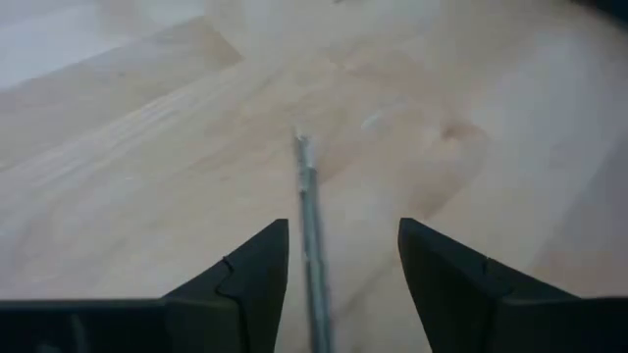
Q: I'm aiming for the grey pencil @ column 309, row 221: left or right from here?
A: That's left.
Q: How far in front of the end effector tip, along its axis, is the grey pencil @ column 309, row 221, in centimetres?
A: Around 3.4 centimetres forward.
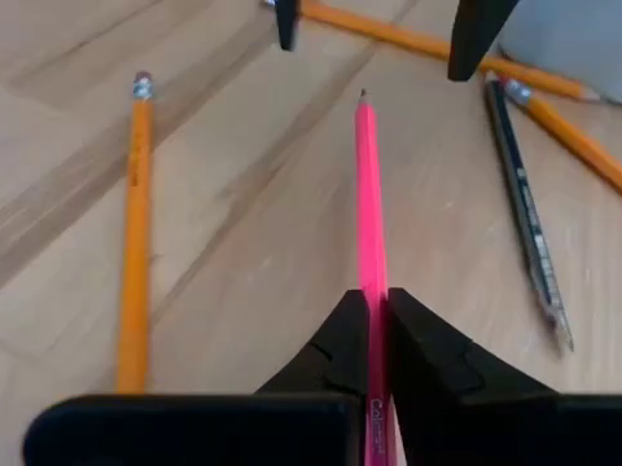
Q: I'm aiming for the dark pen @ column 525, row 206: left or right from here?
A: That's right.
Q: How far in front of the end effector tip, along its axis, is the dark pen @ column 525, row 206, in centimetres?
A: Around 5.8 centimetres forward.
